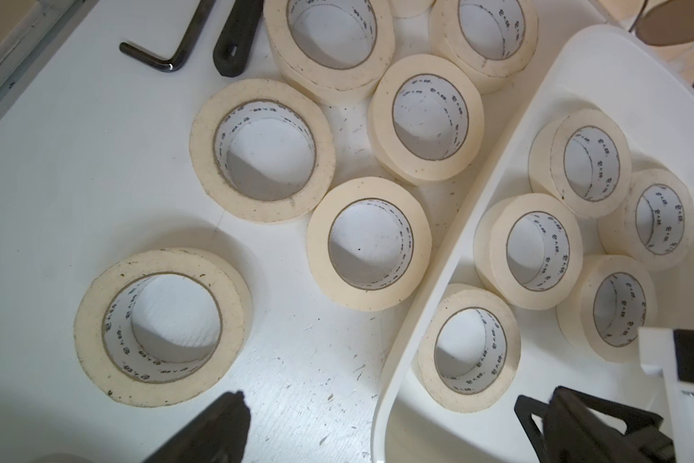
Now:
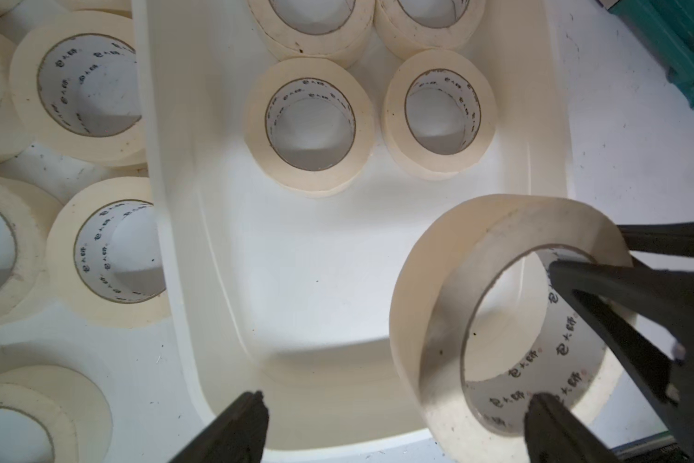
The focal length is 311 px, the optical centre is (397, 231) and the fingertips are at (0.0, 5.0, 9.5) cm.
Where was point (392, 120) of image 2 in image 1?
[586, 288]
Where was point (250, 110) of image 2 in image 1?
[508, 211]
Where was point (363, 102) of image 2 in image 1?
[578, 262]
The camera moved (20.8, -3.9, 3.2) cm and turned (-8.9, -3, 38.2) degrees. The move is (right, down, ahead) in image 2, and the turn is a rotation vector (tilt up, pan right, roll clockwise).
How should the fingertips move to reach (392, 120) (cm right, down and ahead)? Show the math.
In image 1: (586, 288)
Lens distortion: small
Without the rotation = (586, 288) rotated by (8.9, 3, -38.2) degrees = (590, 103)
Parallax in x = 590 - 392 = 198 px
Pixels from centre = 590 - 397 = 193 px
Depth = (focal length * move right - pixels from centre * move ahead) / parallax = (311 * 20.8 - 193 * 3.2) / 198 = (6468.8 - 617.6) / 198 = 5851.2 / 198 = 29.6 cm
Right of the camera ~ -0.5 cm
Down from the camera ~ -9.8 cm
From the fingertips = (right, down, depth) - fingertips = (-0.5, -9.8, 29.6) - (0.0, 5.0, 9.5) = (-0.5, -14.8, 20.1) cm
Between the fingers? no
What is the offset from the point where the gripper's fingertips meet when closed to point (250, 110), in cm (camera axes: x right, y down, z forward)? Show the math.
In image 1: (508, 211)
Lens distortion: small
Without the rotation = (508, 211) rotated by (8.9, 3, -38.2) degrees = (476, 90)
Parallax in x = 476 - 250 = 226 px
Pixels from centre = 476 - 397 = 79 px
Depth = (focal length * move right - pixels from centre * move ahead) / parallax = (311 * 20.8 - 79 * 3.2) / 226 = (6468.8 - 252.8) / 226 = 6216 / 226 = 27.5 cm
Right of the camera ~ -13.0 cm
Down from the camera ~ -10.0 cm
From the fingertips = (right, down, depth) - fingertips = (-13.0, -10.0, 27.5) - (0.0, 5.0, 9.5) = (-13.0, -15.0, 18.0) cm
Between the fingers? no
